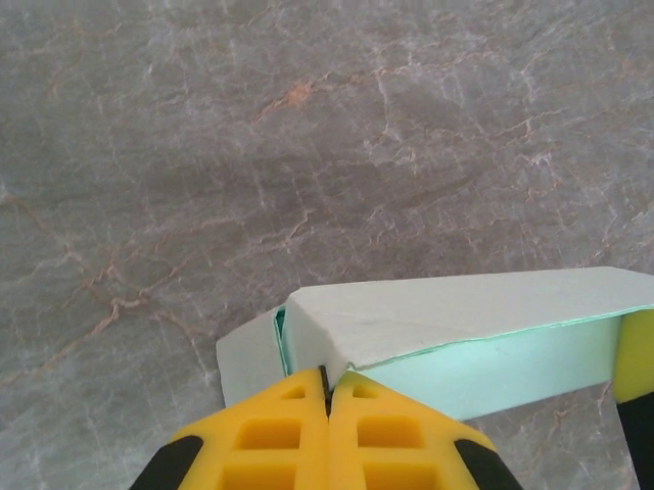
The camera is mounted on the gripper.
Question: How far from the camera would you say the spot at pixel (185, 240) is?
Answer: Around 199 mm.

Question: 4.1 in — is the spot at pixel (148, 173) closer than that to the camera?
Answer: no

